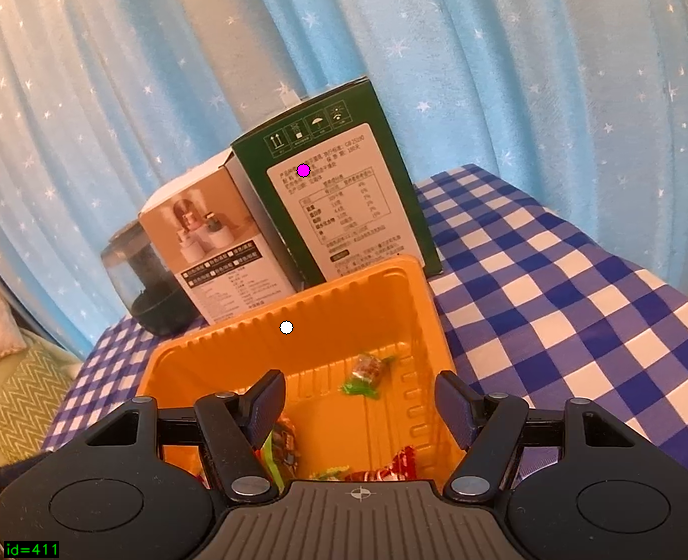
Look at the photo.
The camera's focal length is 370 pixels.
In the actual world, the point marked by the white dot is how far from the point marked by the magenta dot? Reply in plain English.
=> About 0.132 metres, straight-line.
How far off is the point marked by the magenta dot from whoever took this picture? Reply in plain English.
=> Its depth is about 0.302 metres.
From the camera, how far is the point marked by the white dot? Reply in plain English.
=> Around 0.310 metres.
